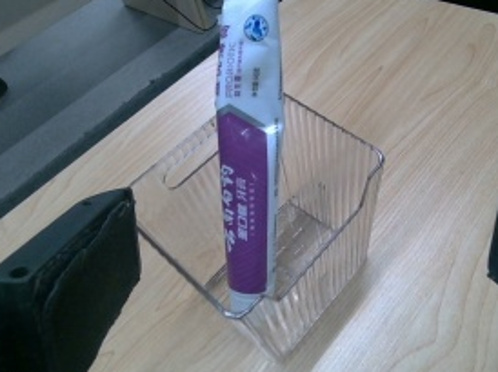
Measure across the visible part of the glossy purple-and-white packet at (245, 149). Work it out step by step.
Physical size ≈ 3.3 cm
Endpoints: (219, 151), (279, 148)
Size in the image = √((279 - 219)² + (151 - 148)²) = 60 px
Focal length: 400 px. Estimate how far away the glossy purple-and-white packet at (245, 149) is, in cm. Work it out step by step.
Depth = focal length · physical size / size in the image = 400 · 3.3 / 60 = 22.0 cm
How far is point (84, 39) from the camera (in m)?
1.763
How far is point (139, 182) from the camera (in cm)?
19.9
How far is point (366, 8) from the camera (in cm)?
46.9
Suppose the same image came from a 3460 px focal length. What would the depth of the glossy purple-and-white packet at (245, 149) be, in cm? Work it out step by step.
Depth = focal length · physical size / size in the image = 3460 · 3.3 / 60 = 190.3 cm
